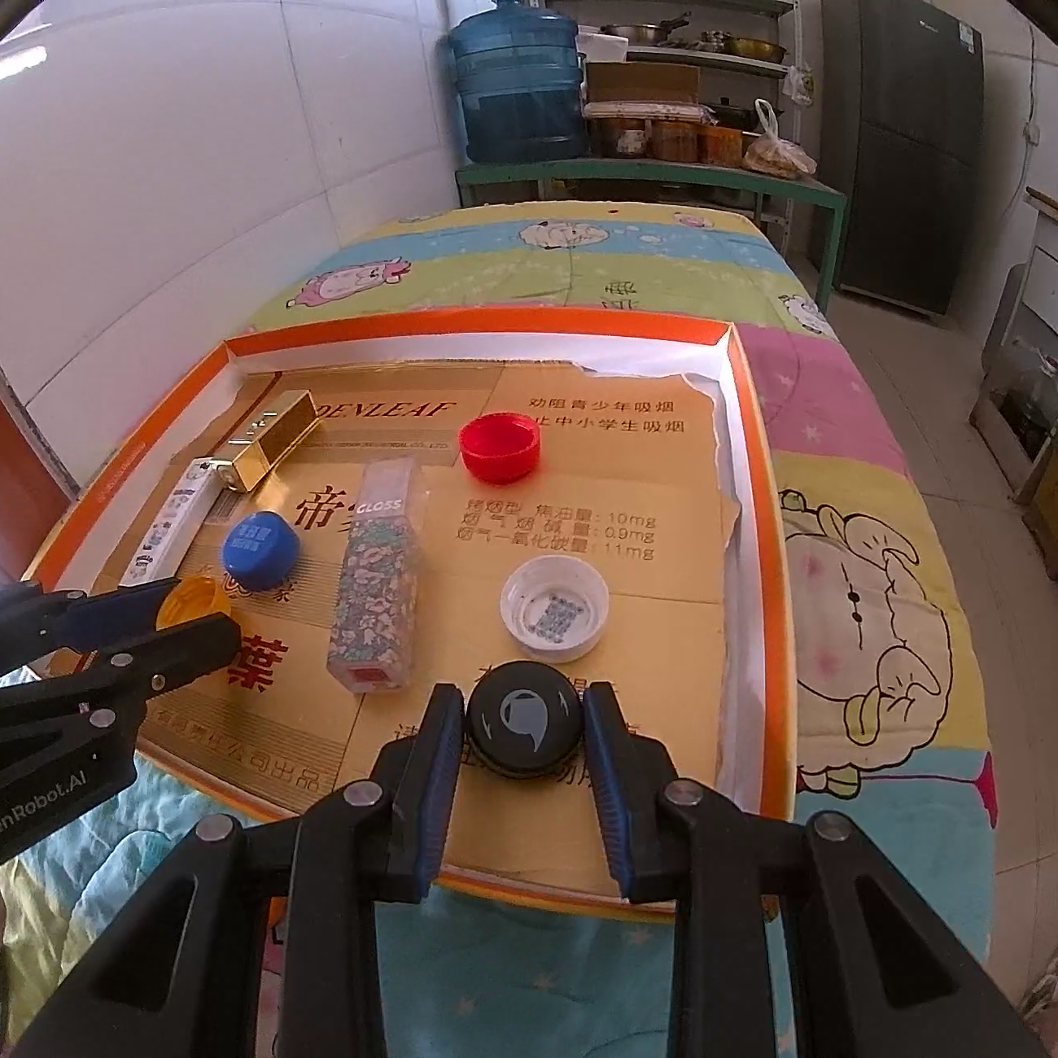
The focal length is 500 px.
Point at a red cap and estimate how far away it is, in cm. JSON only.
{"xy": [500, 446], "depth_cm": 18.6}
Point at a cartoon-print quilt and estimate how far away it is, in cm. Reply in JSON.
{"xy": [857, 587], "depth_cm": 14.7}
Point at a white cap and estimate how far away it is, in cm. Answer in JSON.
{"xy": [553, 607], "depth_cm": 14.1}
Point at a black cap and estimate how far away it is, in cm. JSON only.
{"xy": [525, 725], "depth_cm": 11.6}
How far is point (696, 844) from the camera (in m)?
0.064
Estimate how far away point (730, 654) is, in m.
0.136
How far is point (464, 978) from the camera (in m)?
0.092
